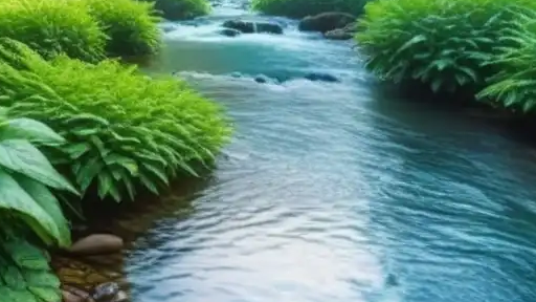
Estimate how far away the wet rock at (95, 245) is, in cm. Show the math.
Edge pixels: (67, 249), (123, 242)
Physical size: about 34.3 cm
Size in pixels = sqrt((123 - 67)^2 + (249 - 242)^2) = 56 px
Focal length: about 580 px
Distance = focal length * physical size / size in pixels = 580 * 34.3 / 56 = 355.2 cm
